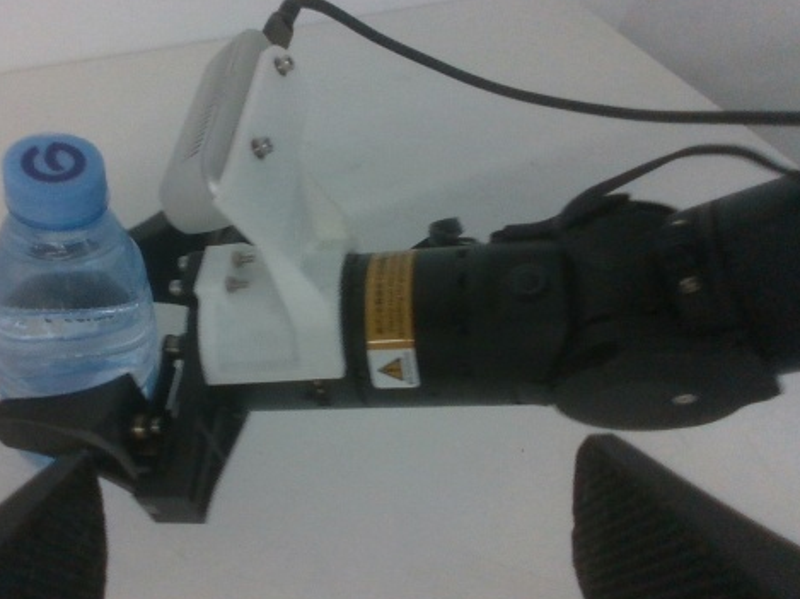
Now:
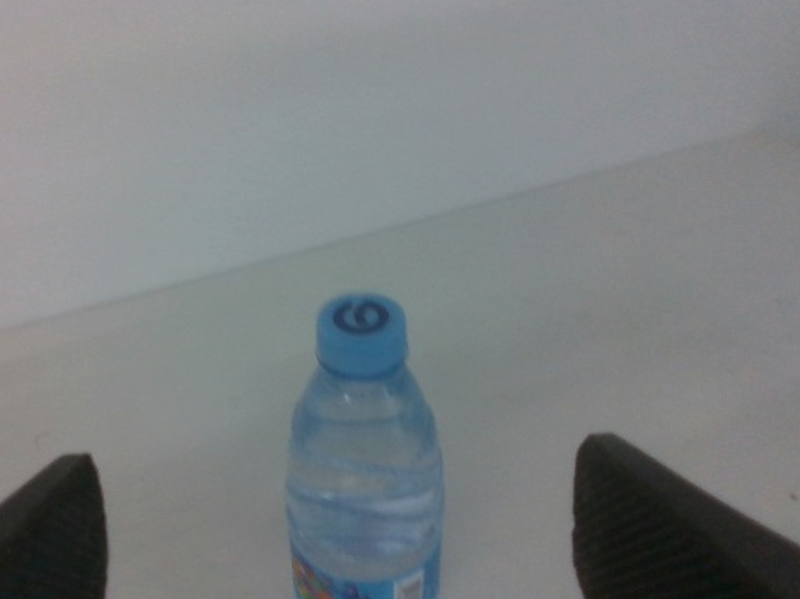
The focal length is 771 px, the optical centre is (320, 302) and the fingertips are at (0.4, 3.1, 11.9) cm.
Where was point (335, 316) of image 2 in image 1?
[23, 161]
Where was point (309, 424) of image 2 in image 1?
[5, 275]
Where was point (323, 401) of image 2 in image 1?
[18, 252]
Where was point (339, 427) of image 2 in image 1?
[37, 275]
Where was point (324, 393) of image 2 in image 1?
[19, 243]
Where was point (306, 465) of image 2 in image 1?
[4, 315]
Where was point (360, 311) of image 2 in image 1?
[52, 156]
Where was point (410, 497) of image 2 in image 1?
[121, 330]
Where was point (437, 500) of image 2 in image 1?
[150, 329]
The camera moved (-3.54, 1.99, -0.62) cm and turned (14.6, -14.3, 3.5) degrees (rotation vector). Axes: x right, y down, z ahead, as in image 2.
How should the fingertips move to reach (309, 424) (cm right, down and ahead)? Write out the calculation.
Match in image 1: (5, 275)
Lens distortion: small
With the camera's turn undone = (5, 275) rotated by (-14.6, 14.3, -3.5) degrees = (213, 483)
Shift in x = 213 − 309 = -96 px
Pixels from centre = 213 − 320 = -107 px
Depth = (focal length × move right − pixels from centre × move ahead) / shift = (771 × (-3.54) − (-107) × (-0.62)) / (-96) = (-2729.34 − 66.34) / (-96) = -2795.68 / (-96) = 29.1 cm
Right of the camera = (x − centre x) × depth / focal length = (309 − 320) × 29.1 / 771 = -0.4 cm
Down from the camera = (y − centre y) × depth / focal length = (424 − 302) × 29.1 / 771 = 4.6 cm
Offset = (right, down, depth) − fingertips = (-0.4, 4.6, 29.1) − (0.4, 3.1, 11.9) = (-0.8, 1.5, 17.2) cm
Would the fingertips close on that exact spot? no
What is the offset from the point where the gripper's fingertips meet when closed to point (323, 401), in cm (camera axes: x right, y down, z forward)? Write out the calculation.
Match in image 1: (18, 252)
Lens distortion: small
With the camera's turn undone = (18, 252) rotated by (-14.6, 14.3, -3.5) degrees = (225, 460)
Shift in x = 225 − 323 = -98 px
Pixels from centre = 225 − 320 = -95 px
Depth = (focal length × move right − pixels from centre × move ahead) / shift = (771 × (-3.54) − (-95) × (-0.62)) / (-98) = (-2729.34 − 58.9) / (-98) = -2788.24 / (-98) = 28.5 cm
Right of the camera = (x − centre x) × depth / focal length = (323 − 320) × 28.5 / 771 = 0.1 cm
Down from the camera = (y − centre y) × depth / focal length = (401 − 302) × 28.5 / 771 = 3.7 cm
Offset = (right, down, depth) − fingertips = (0.1, 3.7, 28.5) − (0.4, 3.1, 11.9) = (-0.3, 0.6, 16.6) cm
Would the fingertips close on that exact spot? no
